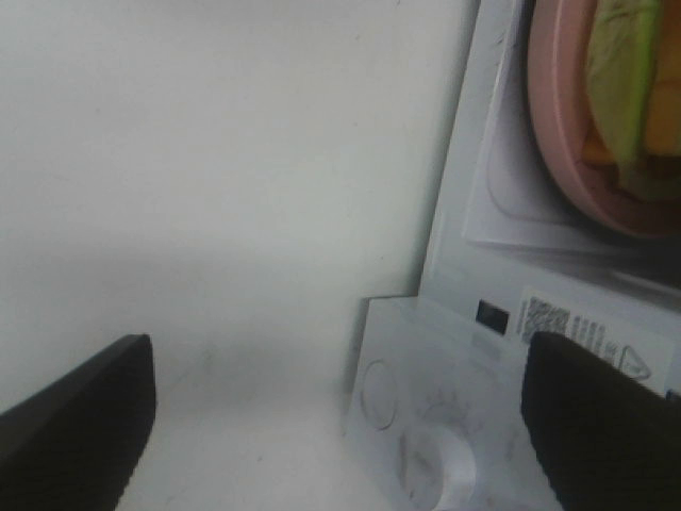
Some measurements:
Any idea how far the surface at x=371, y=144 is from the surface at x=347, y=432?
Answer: 181mm
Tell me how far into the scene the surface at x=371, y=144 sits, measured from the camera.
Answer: 322mm
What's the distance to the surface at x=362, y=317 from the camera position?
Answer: 344mm
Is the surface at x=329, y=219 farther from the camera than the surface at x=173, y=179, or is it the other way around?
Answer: the surface at x=329, y=219
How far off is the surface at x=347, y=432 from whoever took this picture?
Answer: 337mm
